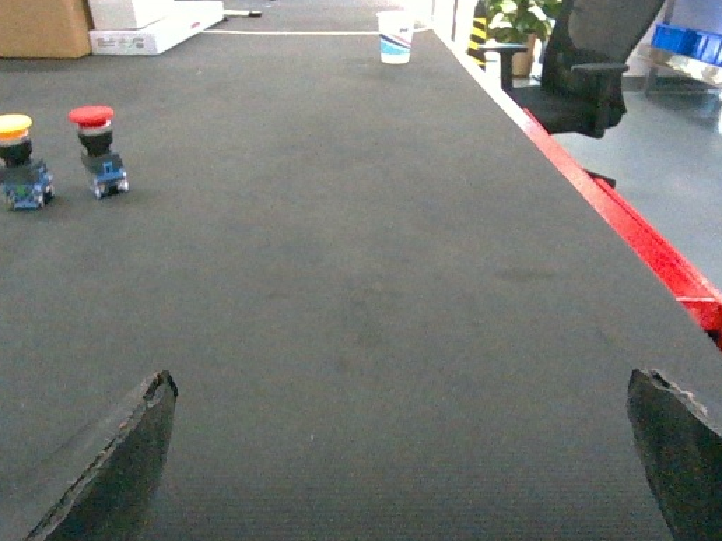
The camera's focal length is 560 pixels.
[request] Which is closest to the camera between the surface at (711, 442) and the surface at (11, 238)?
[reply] The surface at (711, 442)
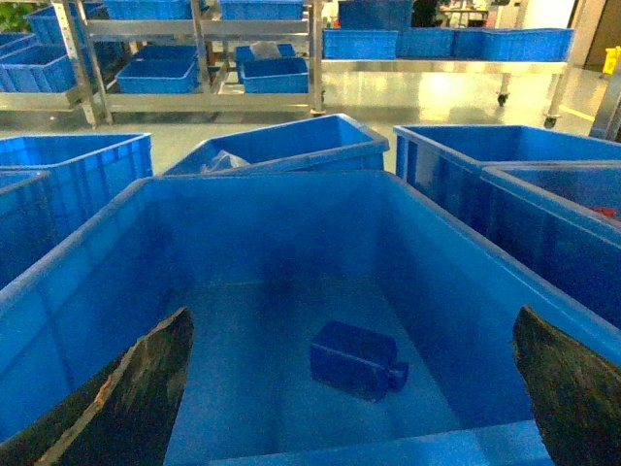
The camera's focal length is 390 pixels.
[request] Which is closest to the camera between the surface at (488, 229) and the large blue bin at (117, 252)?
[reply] The large blue bin at (117, 252)
